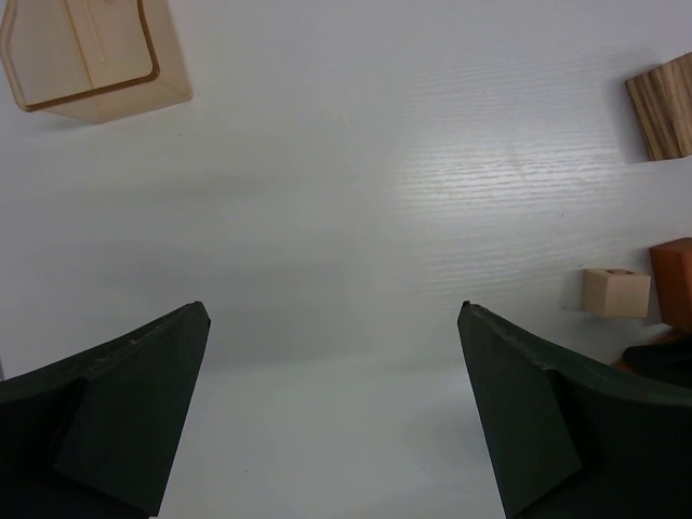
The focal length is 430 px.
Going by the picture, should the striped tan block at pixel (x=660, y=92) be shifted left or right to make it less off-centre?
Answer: left
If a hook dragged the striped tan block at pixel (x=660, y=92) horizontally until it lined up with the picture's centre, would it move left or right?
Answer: left
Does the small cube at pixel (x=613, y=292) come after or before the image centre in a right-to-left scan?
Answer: before
